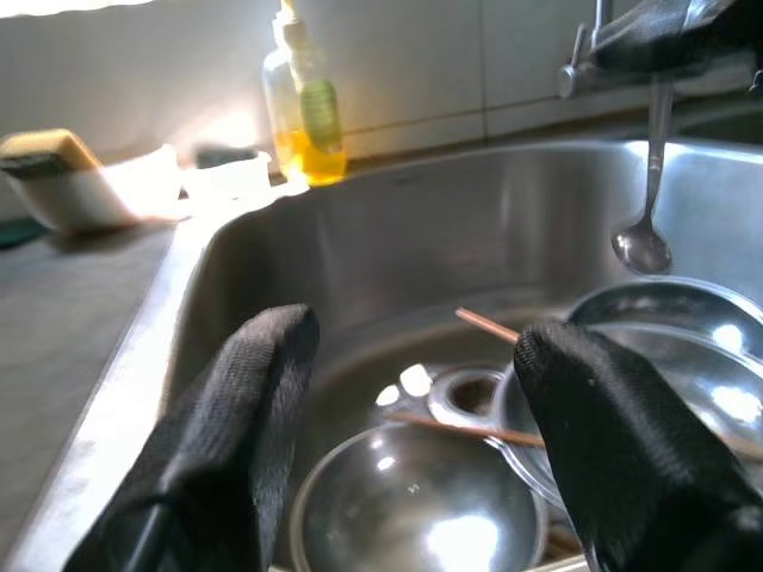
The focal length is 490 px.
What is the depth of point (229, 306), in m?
0.365
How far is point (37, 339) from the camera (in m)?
0.257
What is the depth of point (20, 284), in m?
0.345
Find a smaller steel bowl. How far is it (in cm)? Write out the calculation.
Location: (417, 507)
Edges: (297, 497), (538, 497)
Apparent size = 538 − 297 = 241 px
Actual size ≈ 14.7 cm
Distance = focal length × actual size / apparent size = 490 × 14.7 / 241 = 29.9 cm
